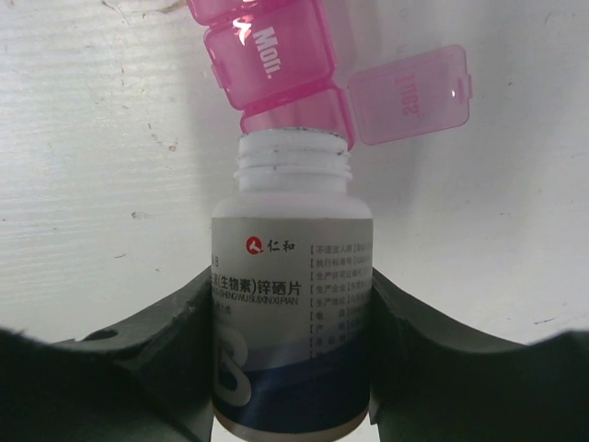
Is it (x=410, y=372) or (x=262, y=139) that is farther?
(x=262, y=139)

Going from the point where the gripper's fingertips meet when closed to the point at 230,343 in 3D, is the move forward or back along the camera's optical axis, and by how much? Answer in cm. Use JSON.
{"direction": "back", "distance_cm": 5.2}

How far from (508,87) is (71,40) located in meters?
0.174

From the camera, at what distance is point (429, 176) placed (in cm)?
16.9

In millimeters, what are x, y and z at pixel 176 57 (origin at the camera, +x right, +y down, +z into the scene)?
(-47, -65, 138)

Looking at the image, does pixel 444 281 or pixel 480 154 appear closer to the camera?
pixel 480 154

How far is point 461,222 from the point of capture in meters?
0.184

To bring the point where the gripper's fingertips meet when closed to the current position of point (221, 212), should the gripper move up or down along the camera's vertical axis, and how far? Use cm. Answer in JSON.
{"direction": "up", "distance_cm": 2.1}

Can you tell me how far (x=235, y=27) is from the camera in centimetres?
11.3

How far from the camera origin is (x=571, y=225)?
0.186 metres

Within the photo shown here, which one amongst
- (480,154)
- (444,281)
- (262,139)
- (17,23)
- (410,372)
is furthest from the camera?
(444,281)

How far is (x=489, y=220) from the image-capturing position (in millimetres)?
184

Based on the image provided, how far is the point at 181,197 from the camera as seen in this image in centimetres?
17.3

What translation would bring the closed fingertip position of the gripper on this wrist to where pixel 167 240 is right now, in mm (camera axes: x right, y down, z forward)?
(-65, -9, 38)

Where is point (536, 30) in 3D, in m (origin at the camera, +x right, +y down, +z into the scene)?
(0.092, -0.074, 0.135)

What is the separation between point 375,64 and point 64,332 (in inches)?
9.34

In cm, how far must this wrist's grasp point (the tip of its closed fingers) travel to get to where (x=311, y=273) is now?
5.8

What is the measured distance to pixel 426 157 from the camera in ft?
0.538

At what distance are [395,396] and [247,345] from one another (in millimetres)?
39

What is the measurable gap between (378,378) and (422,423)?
0.032 metres

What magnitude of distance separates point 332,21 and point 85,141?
11.6cm

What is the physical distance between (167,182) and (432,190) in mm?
127

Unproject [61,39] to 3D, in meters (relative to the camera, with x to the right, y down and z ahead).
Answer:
(-0.089, -0.070, 0.134)

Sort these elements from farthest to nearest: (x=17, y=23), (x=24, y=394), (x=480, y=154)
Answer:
(x=480, y=154) > (x=17, y=23) > (x=24, y=394)

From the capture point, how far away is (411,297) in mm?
100

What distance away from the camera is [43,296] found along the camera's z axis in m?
0.207

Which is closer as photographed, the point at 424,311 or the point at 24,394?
the point at 24,394
